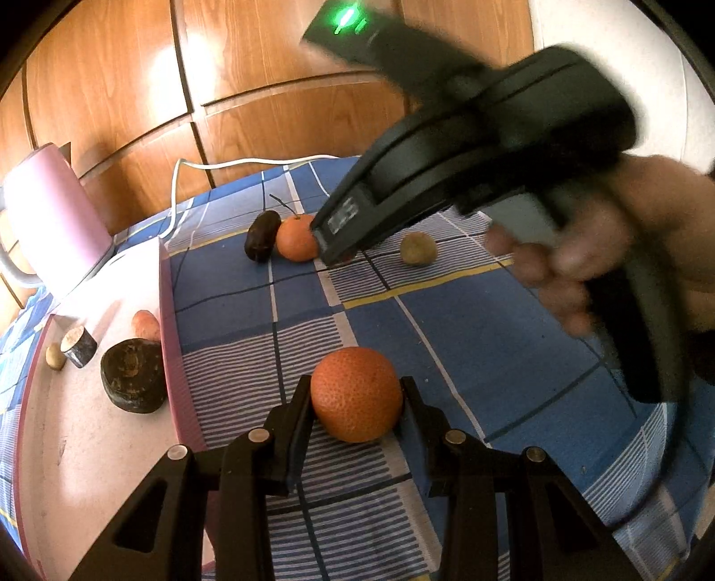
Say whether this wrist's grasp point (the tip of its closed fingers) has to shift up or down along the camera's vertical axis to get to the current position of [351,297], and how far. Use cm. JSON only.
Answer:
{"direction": "up", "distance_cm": 4.4}

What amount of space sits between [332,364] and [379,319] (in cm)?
6.8

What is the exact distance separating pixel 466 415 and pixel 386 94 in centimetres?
52.7

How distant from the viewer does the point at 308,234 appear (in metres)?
0.201

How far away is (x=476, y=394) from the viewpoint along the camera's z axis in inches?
4.59

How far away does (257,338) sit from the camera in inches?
6.26

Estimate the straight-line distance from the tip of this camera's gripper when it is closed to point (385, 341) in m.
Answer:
0.030

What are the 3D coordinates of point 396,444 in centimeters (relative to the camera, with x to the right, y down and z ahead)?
(1.7, 5.5, 10.4)

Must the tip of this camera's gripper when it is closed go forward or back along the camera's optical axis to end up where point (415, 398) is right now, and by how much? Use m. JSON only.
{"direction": "back", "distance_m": 0.034}

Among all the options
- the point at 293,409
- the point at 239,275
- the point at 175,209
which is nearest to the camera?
the point at 293,409

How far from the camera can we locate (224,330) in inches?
6.55

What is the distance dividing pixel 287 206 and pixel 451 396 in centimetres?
27.4

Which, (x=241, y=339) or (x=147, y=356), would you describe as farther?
(x=241, y=339)

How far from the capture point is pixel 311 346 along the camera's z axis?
0.495 ft

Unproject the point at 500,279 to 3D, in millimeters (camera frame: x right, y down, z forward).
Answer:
(104, -23, 176)

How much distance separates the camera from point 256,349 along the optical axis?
152 mm

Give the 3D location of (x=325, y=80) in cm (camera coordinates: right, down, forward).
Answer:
(-5.0, -39.7, 34.7)

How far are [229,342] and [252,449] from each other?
0.105 metres

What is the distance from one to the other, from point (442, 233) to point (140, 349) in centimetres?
24.3

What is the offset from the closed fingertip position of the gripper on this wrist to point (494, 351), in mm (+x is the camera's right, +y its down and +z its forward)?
(75, -13, 2)

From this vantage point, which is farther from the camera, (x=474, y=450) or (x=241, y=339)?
(x=241, y=339)

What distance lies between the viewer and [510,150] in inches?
1.77

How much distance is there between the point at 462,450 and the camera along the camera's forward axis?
0.218 ft

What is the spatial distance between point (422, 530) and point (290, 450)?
60mm

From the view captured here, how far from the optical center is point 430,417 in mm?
85

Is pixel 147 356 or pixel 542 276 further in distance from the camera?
pixel 147 356

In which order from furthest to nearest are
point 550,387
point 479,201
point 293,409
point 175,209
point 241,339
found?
point 175,209 > point 241,339 > point 550,387 > point 293,409 > point 479,201
